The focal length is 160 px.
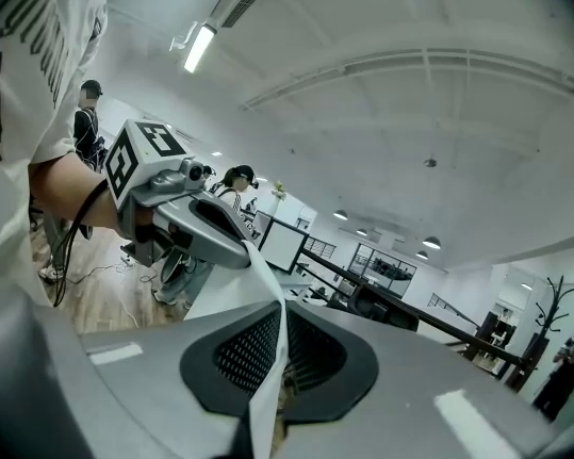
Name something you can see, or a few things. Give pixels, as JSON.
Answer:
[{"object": "cloth", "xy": [262, 394]}]

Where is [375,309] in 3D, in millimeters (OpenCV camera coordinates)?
(361, 328, 574)

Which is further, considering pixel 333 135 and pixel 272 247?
pixel 333 135

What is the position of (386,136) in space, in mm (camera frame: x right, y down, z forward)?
(1978, -1840, 2643)

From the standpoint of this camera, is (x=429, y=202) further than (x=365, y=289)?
Yes

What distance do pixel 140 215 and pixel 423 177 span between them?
4.675 meters

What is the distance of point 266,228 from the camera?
1624 mm

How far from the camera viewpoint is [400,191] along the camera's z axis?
416.7 centimetres

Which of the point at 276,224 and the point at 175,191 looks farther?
the point at 276,224

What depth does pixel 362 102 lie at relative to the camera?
2138 millimetres

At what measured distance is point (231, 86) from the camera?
2712mm

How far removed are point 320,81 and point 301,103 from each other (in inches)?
40.00

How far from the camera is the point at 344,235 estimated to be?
21.180 ft

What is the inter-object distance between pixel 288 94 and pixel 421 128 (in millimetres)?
2408

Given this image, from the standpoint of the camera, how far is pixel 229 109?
3437mm

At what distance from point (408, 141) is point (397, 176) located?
1.424m

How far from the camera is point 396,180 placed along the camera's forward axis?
3.826 meters

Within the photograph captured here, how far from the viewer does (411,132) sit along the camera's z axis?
85.29 inches
